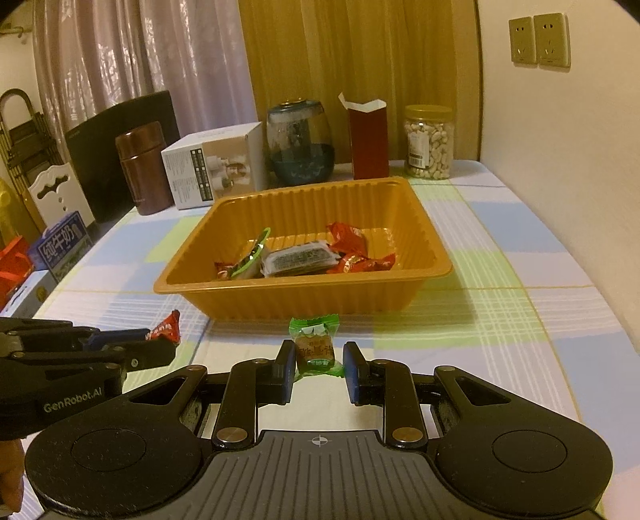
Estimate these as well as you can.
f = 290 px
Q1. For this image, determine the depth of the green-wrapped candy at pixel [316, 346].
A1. Close to 14.2 centimetres.

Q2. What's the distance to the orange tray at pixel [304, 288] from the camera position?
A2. Approximately 25.0 centimetres.

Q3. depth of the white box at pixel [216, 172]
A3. About 51.6 centimetres from the camera.

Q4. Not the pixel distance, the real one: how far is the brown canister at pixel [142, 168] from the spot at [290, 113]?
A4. Looks like 33.1 centimetres.

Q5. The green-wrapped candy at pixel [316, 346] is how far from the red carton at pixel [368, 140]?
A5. Approximately 44.7 centimetres.

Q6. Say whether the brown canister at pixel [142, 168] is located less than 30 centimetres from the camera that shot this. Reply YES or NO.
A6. NO

